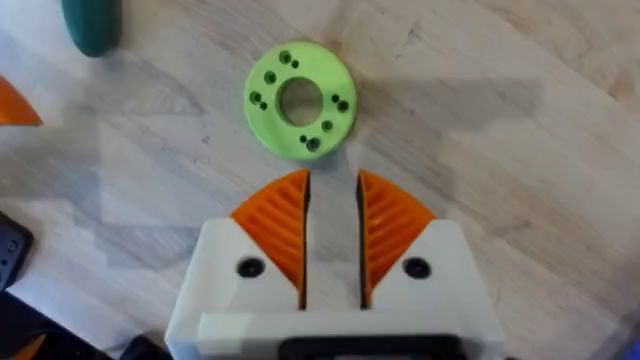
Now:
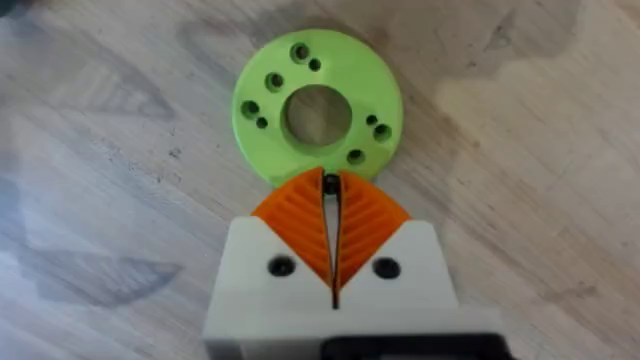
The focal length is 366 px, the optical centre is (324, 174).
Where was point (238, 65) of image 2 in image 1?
[245, 74]
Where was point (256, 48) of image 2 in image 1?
[256, 59]
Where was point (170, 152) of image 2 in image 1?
[202, 139]
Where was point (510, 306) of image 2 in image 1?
[466, 242]
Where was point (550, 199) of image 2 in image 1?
[476, 148]
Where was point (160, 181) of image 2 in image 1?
[195, 162]
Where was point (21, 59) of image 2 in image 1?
[108, 85]
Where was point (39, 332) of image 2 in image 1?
[105, 295]
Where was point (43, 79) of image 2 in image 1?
[120, 96]
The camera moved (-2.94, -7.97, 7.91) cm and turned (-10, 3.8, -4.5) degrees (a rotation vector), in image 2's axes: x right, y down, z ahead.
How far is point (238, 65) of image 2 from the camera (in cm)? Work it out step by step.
In image 1: (245, 74)
Lens distortion: small
With the camera's turn undone = (245, 74) rotated by (10, -3.8, 4.5) degrees = (224, -9)
Shift in y = -9 - 65 = -74 px
Pixels from centre = -9 - 174 = -183 px
Depth = (focal length * move down - pixels from centre * move ahead) / shift = (366 * (-7.97) - (-183) * 7.91) / (-74) = (-2917.02 - (-1447.53)) / (-74) = -1469.49 / (-74) = 19.9 cm
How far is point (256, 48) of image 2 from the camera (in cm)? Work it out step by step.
In image 1: (256, 59)
Lens distortion: small
With the camera's turn undone = (256, 59) rotated by (10, -3.8, 4.5) degrees = (237, -25)
Shift in y = -25 - 48 = -73 px
Pixels from centre = -25 - 174 = -199 px
Depth = (focal length * move down - pixels from centre * move ahead) / shift = (366 * (-7.97) - (-199) * 7.91) / (-73) = (-2917.02 - (-1574.09)) / (-73) = -1342.93 / (-73) = 18.4 cm
